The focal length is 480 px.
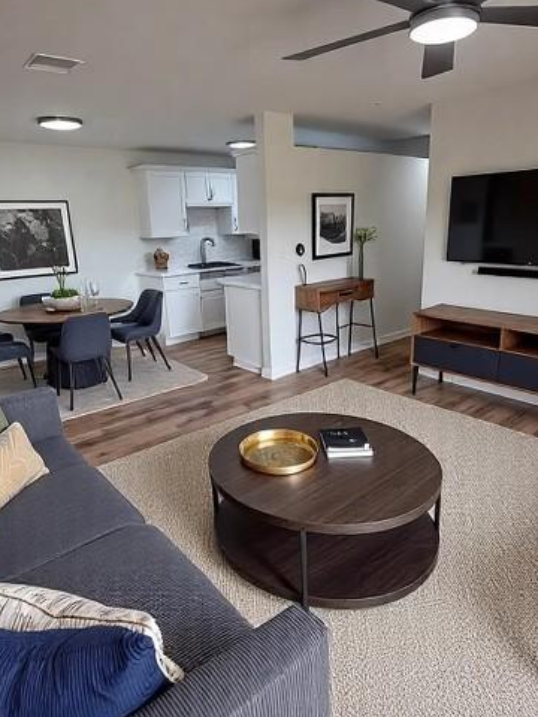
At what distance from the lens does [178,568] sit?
59.6 inches

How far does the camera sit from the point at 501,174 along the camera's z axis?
11.8ft

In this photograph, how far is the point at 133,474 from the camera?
2929 millimetres

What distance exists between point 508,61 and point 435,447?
2.46m

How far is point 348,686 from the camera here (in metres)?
1.67

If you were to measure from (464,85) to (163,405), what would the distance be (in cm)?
338

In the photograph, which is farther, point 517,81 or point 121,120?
point 121,120

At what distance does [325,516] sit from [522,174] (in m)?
3.10

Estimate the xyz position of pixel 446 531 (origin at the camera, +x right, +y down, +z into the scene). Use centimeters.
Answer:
(84, 81, 239)

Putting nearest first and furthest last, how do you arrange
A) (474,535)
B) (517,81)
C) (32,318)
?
(474,535) → (517,81) → (32,318)

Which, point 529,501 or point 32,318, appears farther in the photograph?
point 32,318

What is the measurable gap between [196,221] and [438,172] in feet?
10.9

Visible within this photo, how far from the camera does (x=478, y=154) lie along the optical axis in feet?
12.3

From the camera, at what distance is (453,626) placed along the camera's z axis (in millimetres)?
1884

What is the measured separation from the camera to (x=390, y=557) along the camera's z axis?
2088 millimetres

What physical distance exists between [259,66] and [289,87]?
55 centimetres

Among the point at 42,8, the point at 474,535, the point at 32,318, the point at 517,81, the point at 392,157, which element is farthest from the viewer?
the point at 392,157

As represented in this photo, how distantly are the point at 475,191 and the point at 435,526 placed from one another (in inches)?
109

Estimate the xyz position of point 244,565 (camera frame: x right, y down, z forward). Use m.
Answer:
(-0.11, 0.86, 2.07)

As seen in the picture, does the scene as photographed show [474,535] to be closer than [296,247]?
Yes

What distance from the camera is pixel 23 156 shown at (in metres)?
4.87

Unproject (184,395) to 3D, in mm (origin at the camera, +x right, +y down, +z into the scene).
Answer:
(-755, 305, 4202)

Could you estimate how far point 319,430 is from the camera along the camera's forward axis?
2.36 meters
